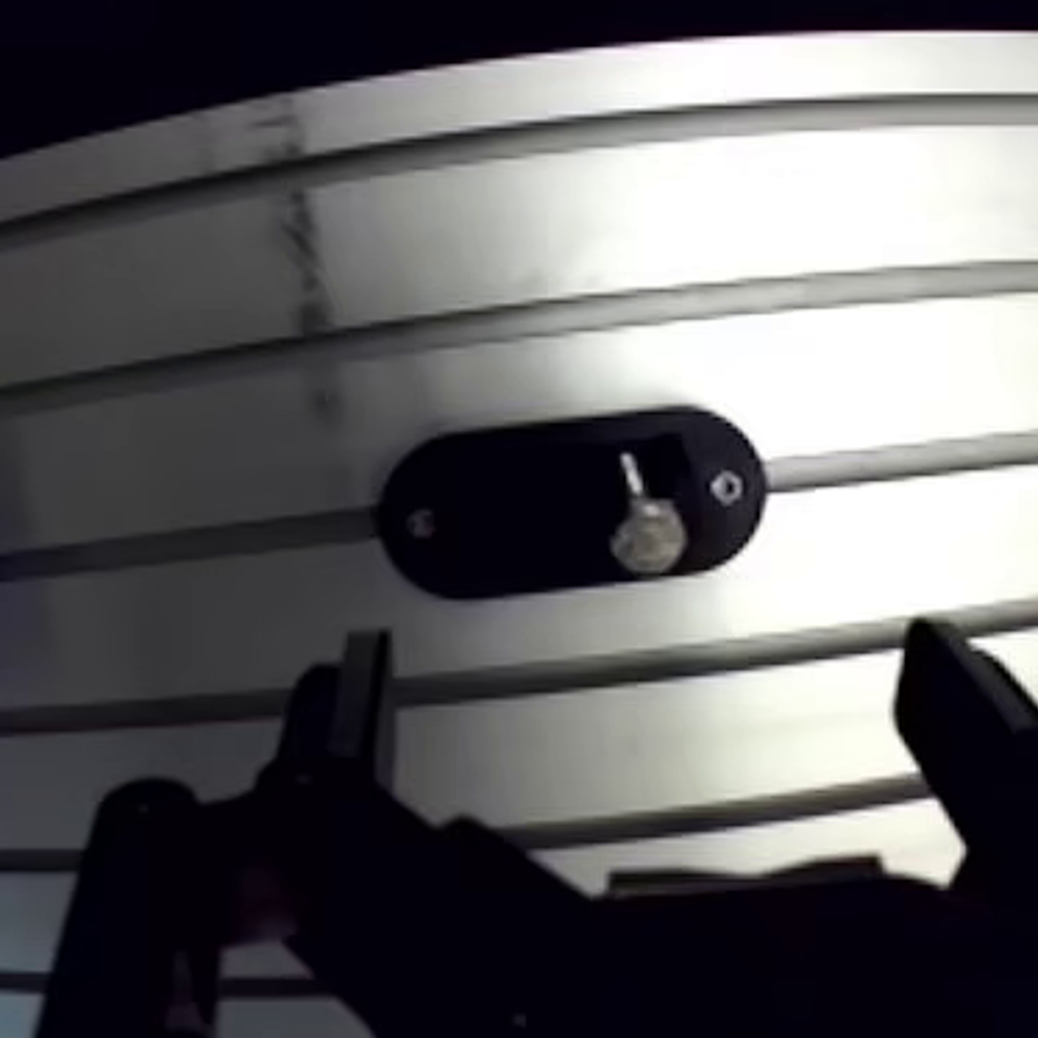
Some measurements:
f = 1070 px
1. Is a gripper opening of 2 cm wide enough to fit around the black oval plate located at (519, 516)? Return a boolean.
false
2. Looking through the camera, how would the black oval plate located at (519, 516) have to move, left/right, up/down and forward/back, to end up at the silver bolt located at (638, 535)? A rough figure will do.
3 cm to the right, then 0 cm down, then 4 cm back
